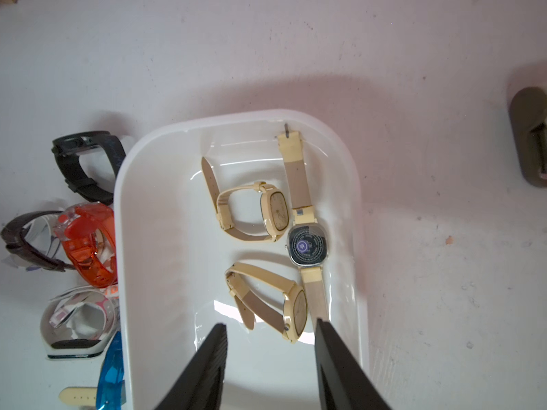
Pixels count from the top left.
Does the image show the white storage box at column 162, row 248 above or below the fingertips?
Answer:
above
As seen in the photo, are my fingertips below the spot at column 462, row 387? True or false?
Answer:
false
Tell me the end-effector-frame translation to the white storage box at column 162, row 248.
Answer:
3.9 inches to the left, then 1.3 inches down, then 3.9 inches forward
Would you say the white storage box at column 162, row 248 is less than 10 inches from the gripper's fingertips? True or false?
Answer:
true
